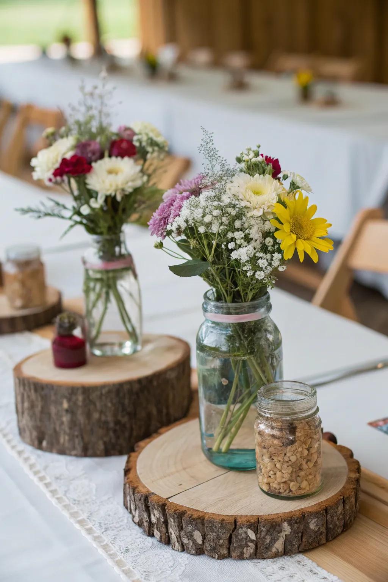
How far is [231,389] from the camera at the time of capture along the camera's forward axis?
0.93 meters

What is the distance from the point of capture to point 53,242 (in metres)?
2.17

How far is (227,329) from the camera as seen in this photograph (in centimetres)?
91

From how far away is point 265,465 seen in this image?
0.87m

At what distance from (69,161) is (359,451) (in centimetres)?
59

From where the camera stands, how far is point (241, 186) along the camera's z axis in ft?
2.77

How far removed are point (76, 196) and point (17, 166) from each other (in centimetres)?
319

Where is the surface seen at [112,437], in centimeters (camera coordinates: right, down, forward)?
(-12, 22, 113)

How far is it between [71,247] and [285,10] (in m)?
6.16

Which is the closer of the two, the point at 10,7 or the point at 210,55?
the point at 210,55

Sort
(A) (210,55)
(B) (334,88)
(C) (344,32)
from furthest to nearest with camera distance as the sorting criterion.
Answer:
1. (C) (344,32)
2. (A) (210,55)
3. (B) (334,88)

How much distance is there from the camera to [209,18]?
7398mm

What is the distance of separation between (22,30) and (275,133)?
5.44m

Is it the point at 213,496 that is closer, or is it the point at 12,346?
the point at 213,496

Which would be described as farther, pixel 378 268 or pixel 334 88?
pixel 334 88

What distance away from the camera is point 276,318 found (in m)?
1.62

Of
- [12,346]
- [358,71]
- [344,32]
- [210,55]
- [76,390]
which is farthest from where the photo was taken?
[344,32]

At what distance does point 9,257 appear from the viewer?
1548mm

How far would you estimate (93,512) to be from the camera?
3.22 ft

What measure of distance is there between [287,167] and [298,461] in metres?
2.87

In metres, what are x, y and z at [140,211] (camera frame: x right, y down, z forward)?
(-0.09, -0.13, 1.23)

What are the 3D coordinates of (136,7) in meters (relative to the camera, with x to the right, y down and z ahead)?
(-0.57, -2.81, 7.52)

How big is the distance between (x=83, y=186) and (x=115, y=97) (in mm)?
3679
